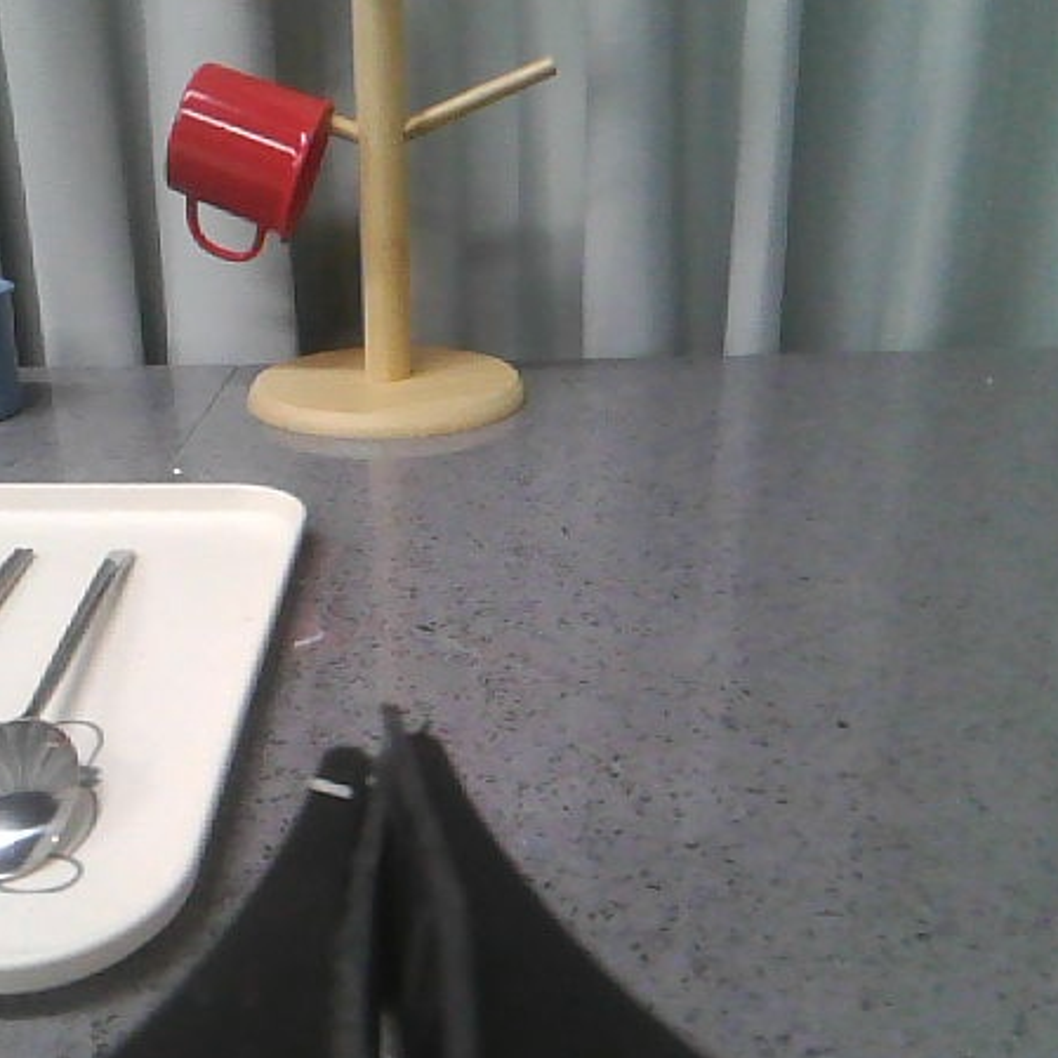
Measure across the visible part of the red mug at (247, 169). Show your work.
True size ~ 7.2 cm
Edges: (168, 143), (309, 190)
Size in the image = sqrt((309 - 168)**2 + (190 - 143)**2) = 149 px
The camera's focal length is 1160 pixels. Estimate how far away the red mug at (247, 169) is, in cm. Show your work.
Distance from the camera = focal length * true size / size in the image = 1160 * 7.2 / 149 = 56.1 cm
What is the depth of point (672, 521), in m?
0.455
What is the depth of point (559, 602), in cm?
39.1
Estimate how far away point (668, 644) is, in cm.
36.0
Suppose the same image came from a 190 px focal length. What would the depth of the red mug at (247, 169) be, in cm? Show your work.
Distance from the camera = focal length * true size / size in the image = 190 * 7.2 / 149 = 9.2 cm
